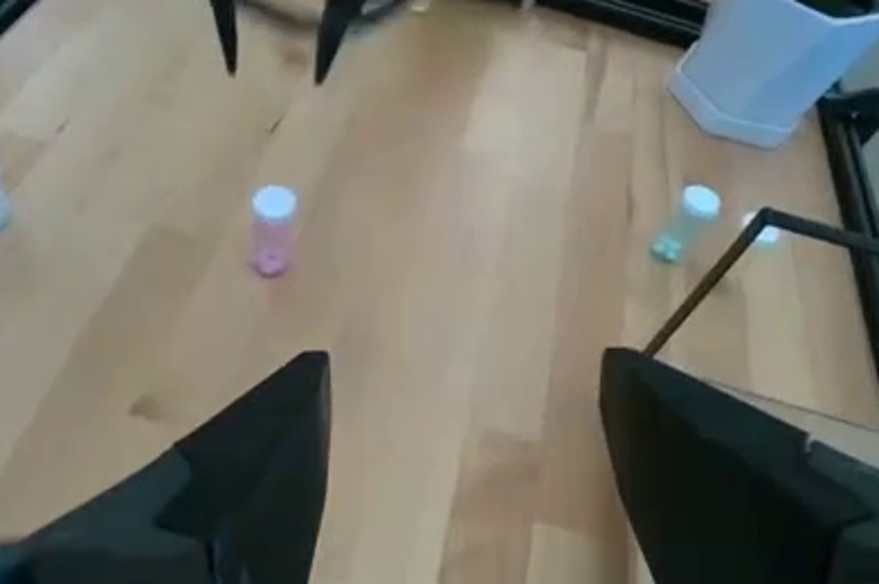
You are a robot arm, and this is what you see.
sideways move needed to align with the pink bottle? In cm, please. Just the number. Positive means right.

-9.3

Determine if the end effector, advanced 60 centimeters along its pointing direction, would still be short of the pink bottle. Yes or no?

No

